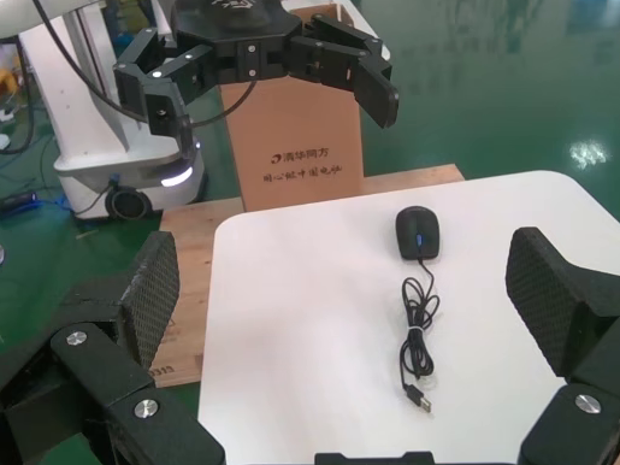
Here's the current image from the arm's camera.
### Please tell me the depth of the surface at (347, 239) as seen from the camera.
About 75.8 centimeters.

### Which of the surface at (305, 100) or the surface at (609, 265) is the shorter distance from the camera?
The surface at (609, 265).

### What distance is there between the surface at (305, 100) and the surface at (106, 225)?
About 84.5 centimeters.

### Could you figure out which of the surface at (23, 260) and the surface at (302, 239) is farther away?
The surface at (23, 260).

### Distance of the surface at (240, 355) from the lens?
About 58.9 centimeters.

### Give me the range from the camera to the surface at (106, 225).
About 164.2 centimeters.

